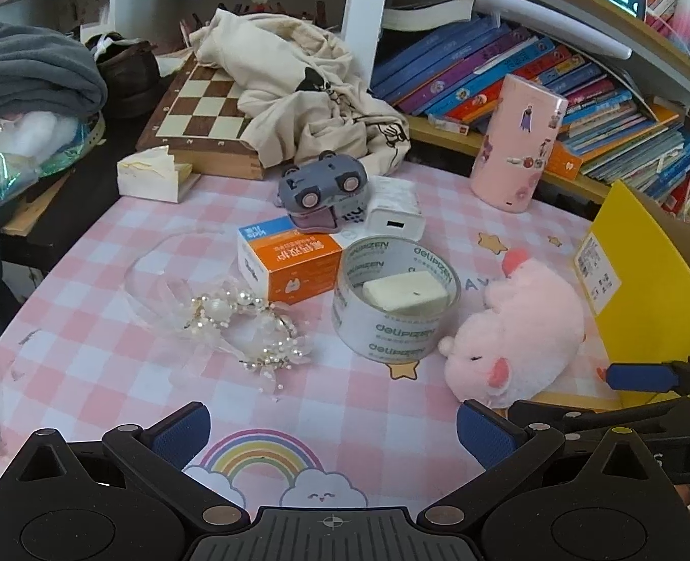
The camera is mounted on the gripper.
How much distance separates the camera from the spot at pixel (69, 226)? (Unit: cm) I'd estimate 29.5 cm.
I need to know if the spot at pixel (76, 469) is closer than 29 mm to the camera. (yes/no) no
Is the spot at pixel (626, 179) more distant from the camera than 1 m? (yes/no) no
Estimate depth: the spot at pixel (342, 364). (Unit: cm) Somewhere near 24.4 cm.
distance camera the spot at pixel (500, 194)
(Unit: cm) Its depth is about 43.8 cm.
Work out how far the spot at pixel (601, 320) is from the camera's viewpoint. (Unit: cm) About 31.5 cm from the camera.
